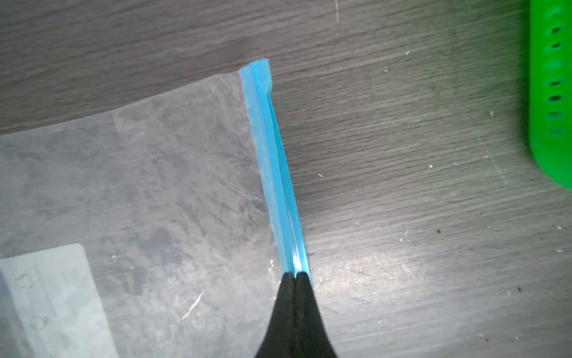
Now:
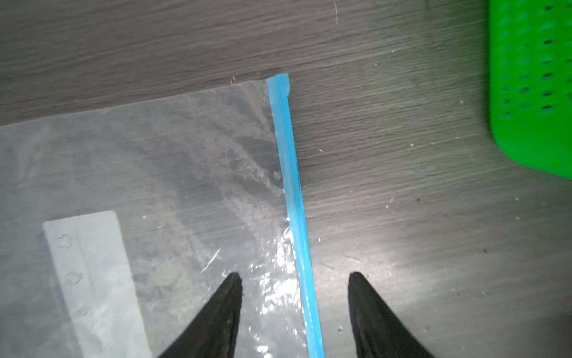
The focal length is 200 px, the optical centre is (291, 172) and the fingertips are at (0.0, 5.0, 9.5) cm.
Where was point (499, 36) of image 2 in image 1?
[546, 31]
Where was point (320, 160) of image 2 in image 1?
[320, 187]
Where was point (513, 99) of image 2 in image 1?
[564, 111]
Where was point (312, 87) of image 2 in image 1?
[308, 100]
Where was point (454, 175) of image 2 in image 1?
[483, 201]
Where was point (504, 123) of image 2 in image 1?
[551, 141]
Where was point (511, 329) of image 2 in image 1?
out of view
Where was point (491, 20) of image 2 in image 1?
[532, 11]
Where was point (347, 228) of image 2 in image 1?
[353, 265]
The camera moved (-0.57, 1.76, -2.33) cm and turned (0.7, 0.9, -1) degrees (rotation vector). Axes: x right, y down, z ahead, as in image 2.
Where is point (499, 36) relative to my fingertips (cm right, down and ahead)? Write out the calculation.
In image 1: (546, 31)
Lens distortion: small
Without the rotation = (546, 31) rotated by (-0.7, -0.9, 1) degrees = (538, 42)
Disparity in x = 538 - 499 = 39 px
Pixels from centre = 538 - 291 = 247 px
Depth = (focal length × move right - pixels from centre × move ahead) / disparity = (200 × (-0.57) - 247 × (-2.33)) / 39 = (-114 - (-575.51)) / 39 = 461.51 / 39 = 11.8 cm
Right of the camera ≈ 12.4 cm
Down from the camera ≈ -7.5 cm
Offset = (right, down, depth) - fingertips = (12.4, -7.5, 11.8) - (0.0, 5.0, 9.5) = (12.4, -12.5, 2.3) cm
If I closed now, would that point be between the fingertips? no
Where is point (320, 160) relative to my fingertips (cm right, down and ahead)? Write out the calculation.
In image 1: (320, 187)
Lens distortion: small
Without the rotation = (320, 187) rotated by (-0.7, -0.9, 1) degrees = (317, 190)
Disparity in y = 190 - 160 = 30 px
Pixels from centre = 190 - 172 = 18 px
Depth = (focal length × move down - pixels from centre × move ahead) / disparity = (200 × 1.76 - 18 × (-2.33)) / 30 = (352 - (-41.94)) / 30 = 393.94 / 30 = 13.1 cm
Right of the camera = (x - centre x) × depth / focal length = (320 - 291) × 13.1 / 200 = 1.9 cm
Down from the camera = (y - centre y) × depth / focal length = (160 - 172) × 13.1 / 200 = -0.8 cm
Offset = (right, down, depth) - fingertips = (1.9, -0.8, 13.1) - (0.0, 5.0, 9.5) = (1.9, -5.8, 3.6) cm
If I closed now, would that point be between the fingertips? no
